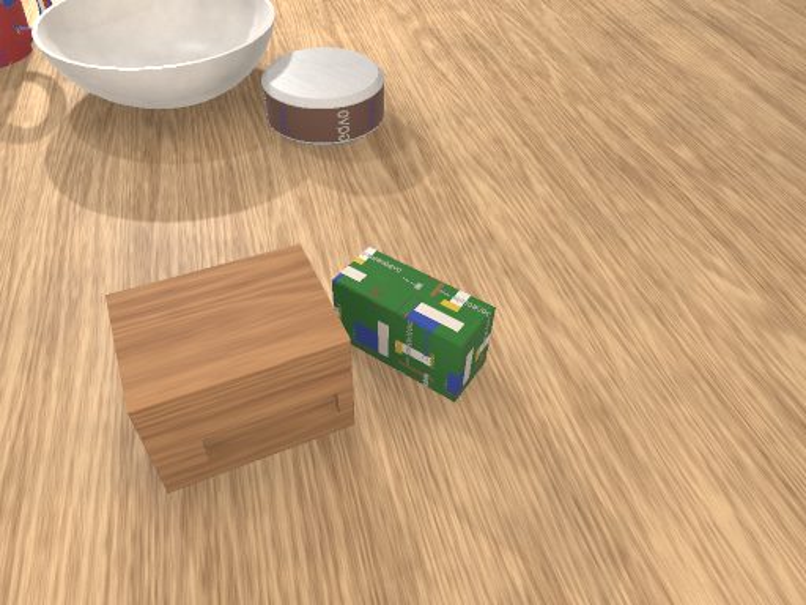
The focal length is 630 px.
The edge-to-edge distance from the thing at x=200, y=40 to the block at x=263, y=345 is 20.2 cm.
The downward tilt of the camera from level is 46 degrees.
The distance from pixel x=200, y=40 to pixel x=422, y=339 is 38.2 cm.
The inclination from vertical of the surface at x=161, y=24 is 43 degrees.
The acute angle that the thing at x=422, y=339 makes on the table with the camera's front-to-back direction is 57 degrees.
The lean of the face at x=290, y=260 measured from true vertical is 90 degrees.
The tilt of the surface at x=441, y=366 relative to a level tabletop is 90 degrees.
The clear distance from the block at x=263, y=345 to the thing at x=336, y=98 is 16.6 cm.
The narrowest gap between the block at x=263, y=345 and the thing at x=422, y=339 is 1.0 cm.
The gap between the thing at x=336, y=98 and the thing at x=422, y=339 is 15.0 cm.
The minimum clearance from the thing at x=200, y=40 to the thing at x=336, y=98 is 1.0 cm.
